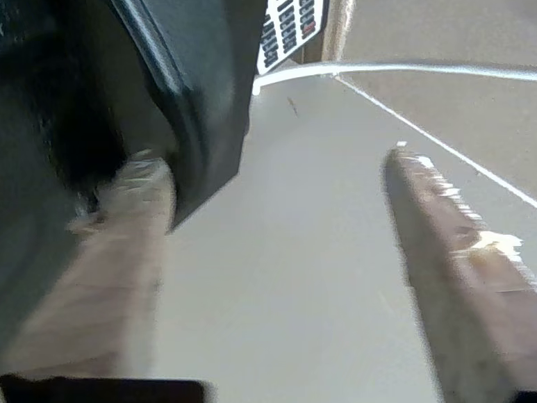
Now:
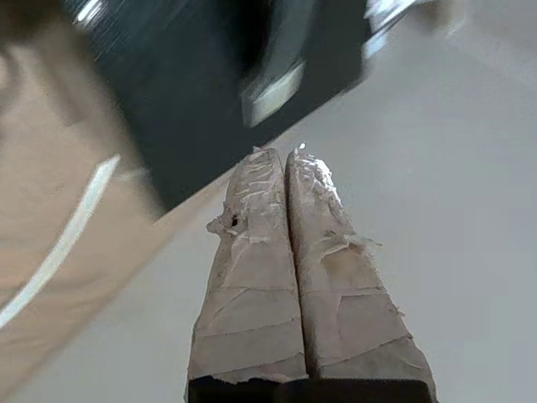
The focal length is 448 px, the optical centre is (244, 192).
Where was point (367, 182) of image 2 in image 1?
[254, 224]
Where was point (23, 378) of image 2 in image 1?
out of view
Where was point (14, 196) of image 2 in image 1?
out of view
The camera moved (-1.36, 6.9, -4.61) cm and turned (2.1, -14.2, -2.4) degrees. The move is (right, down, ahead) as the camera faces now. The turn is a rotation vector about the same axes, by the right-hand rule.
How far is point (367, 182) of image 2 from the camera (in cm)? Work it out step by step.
Same point in image 1: (254, 224)
Lens distortion: small
With the camera's turn undone = (254, 224) rotated by (-2.1, 14.2, 2.4) degrees = (366, 245)
Parallax in y = 245 − 182 = 63 px
Pixels from centre = 245 − 192 = 53 px
Depth = (focal length × move down − pixels from centre × move ahead) / parallax = (448 × 6.9 − 53 × (-4.61)) / 63 = (3091.2 − (-244.33)) / 63 = 3335.53 / 63 = 52.9 cm
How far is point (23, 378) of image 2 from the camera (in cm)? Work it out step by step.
Same point in image 1: out of view, so can't triangulate
Depth ≈ 54.6 cm
